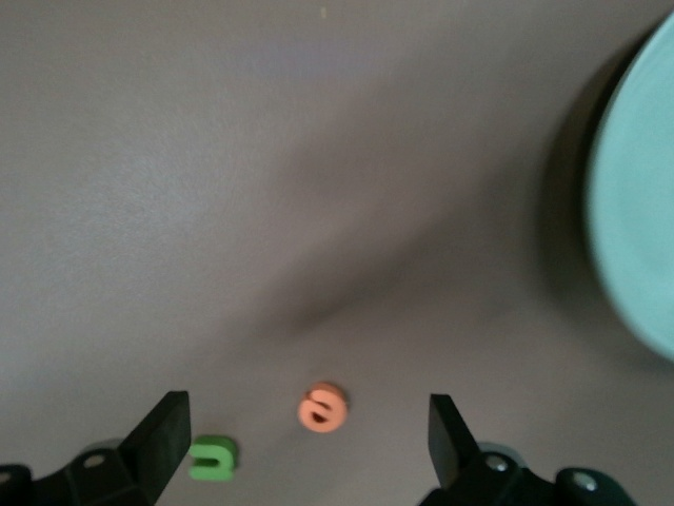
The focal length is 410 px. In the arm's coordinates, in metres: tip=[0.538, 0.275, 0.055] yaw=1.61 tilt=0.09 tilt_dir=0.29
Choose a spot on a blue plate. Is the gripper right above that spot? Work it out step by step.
Blue plate: at (630, 176)
Spot straight below the gripper: (316, 341)
Error right in the image ≈ 0.158 m
Error up in the image ≈ 0.088 m
Image right, in the arm's axes = (cos(yaw), sin(yaw)) = (cos(1.61), sin(1.61)) = (-0.039, 0.999)
Image up, in the arm's axes = (-sin(yaw), cos(yaw)) = (-0.999, -0.039)
Move = error right × image right + error up × image up = 0.158 × (-0.039, 0.999) + 0.088 × (-0.999, -0.039) = (-0.094, 0.154) m
New position = tip + move = (0.538, 0.275) + (-0.094, 0.154) = (0.444, 0.429) m
Distance to move = √((-0.094)² + 0.154²) = 0.180 m
Lined up (within 0.02 m)? 0.180 ≥ 0.02, so no
